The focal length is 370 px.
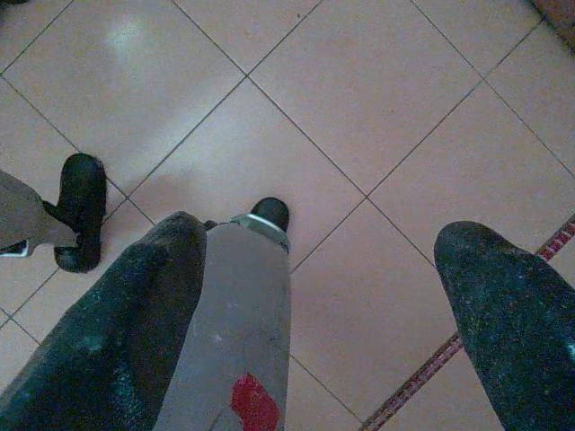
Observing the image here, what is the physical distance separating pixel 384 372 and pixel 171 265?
66.8cm

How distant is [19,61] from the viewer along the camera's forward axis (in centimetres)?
59.2

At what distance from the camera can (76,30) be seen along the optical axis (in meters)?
0.578

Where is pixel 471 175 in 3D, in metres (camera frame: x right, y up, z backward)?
(0.315, 0.059, -0.625)

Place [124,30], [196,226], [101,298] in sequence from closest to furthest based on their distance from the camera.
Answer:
[101,298], [196,226], [124,30]

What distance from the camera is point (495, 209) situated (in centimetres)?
63.0

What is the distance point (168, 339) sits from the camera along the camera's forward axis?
0.074 m

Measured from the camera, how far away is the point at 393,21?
604 millimetres

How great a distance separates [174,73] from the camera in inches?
23.35

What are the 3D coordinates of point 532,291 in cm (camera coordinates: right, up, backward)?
(4.4, -1.5, -6.5)

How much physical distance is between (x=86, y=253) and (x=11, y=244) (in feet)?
0.567

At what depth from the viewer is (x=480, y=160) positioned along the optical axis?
62.4 centimetres

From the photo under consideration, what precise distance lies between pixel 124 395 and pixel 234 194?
0.575 meters

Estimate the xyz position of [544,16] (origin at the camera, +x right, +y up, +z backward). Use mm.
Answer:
(425, 322, -605)

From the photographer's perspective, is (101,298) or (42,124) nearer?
(101,298)

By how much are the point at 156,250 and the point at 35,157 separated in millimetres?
681

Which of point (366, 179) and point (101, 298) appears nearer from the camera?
point (101, 298)

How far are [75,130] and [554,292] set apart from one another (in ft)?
2.270

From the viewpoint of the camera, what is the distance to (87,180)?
588 millimetres

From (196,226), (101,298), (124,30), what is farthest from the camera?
(124,30)

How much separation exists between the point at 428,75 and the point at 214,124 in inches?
14.59

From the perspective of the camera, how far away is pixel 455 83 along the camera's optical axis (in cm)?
61.4

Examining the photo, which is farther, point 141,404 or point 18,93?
point 18,93
